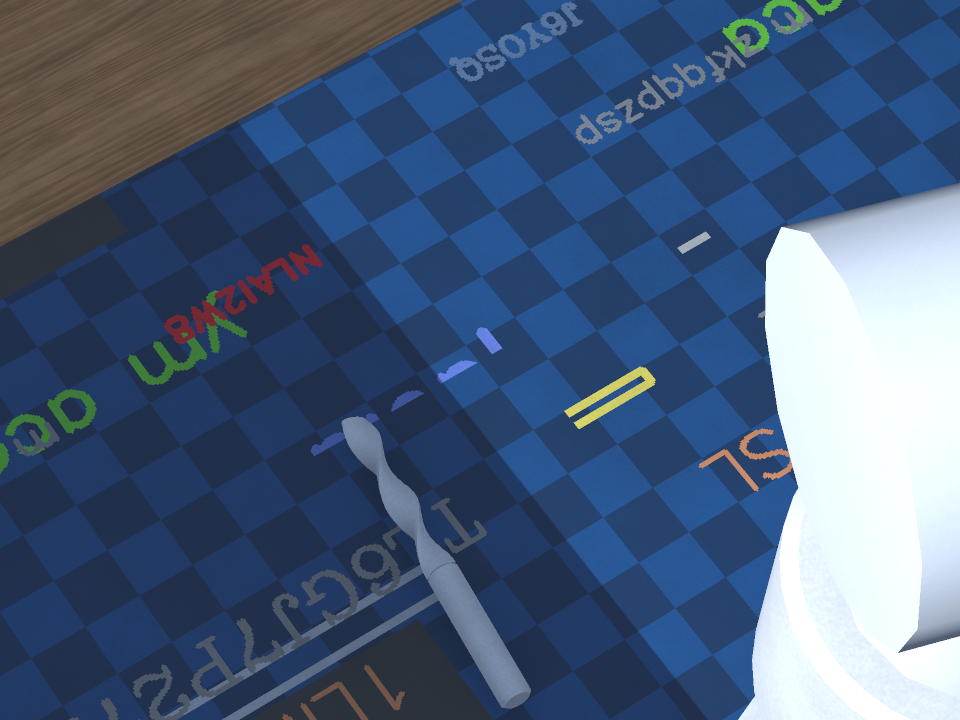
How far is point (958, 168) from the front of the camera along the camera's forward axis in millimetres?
1006

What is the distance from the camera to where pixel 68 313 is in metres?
0.975

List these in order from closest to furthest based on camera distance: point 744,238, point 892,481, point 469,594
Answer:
point 892,481 < point 469,594 < point 744,238

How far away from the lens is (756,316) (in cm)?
97.6

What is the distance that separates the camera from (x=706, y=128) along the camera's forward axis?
3.327 feet

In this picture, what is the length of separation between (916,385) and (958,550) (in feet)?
0.087

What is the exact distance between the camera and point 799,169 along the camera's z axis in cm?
100.6

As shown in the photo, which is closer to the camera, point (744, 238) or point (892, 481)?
point (892, 481)

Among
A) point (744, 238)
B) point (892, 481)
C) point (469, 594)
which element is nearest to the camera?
point (892, 481)

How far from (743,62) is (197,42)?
0.989 meters

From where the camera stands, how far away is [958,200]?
1.618ft

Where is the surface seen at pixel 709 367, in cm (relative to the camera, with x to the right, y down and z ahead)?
(7.1, 0.2, 96.6)

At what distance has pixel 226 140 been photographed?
101.1 cm

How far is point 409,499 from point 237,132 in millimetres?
151

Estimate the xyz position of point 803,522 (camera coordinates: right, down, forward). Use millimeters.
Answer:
(59, 30, 573)

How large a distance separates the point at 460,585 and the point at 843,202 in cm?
18.8

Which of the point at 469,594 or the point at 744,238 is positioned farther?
the point at 744,238

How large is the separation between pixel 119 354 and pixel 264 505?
7.1 centimetres

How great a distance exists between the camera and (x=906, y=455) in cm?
46.9

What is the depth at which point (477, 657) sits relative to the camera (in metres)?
0.905

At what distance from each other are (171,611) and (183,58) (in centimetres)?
108.5

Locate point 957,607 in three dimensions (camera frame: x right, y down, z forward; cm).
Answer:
(7.4, 3.8, 48.5)
